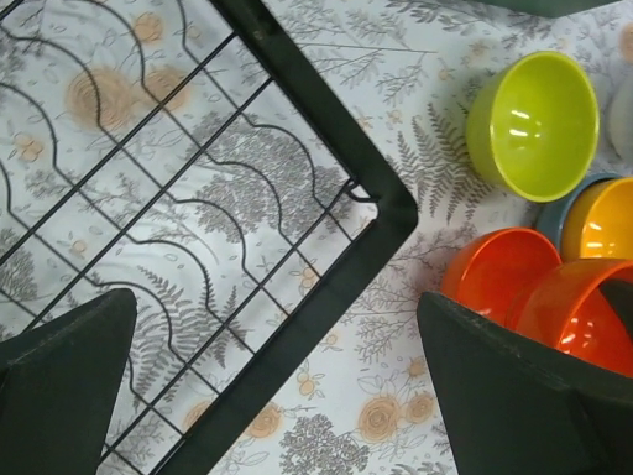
<question>More than 21 inches between the camera and the spot at pixel (538, 193)? (yes/no)</question>
<answer>no</answer>
<question>More than 5 inches between the camera and the spot at pixel (106, 186)? (yes/no)</question>
<answer>yes</answer>
<question>More than 10 inches between the camera and the spot at pixel (382, 25)? (yes/no)</question>
<answer>yes</answer>
<question>More than 30 inches between the camera and the spot at pixel (254, 354)? (yes/no)</question>
<answer>no</answer>
<question>More than 2 inches between the camera and the spot at pixel (63, 440)? (yes/no)</question>
<answer>yes</answer>
<question>More than 8.1 inches between the camera and the spot at pixel (165, 298)? (yes/no)</question>
<answer>yes</answer>
<question>Is distance camera to the spot at pixel (47, 407) smaller than 2 inches? (yes/no)</question>
<answer>no</answer>
